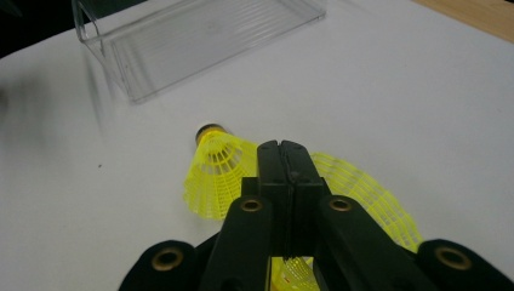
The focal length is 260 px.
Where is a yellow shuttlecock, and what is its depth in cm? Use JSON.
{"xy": [223, 163], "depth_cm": 20.8}
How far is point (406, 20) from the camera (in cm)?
29.2
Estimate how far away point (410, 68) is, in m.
0.249
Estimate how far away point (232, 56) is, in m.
0.300
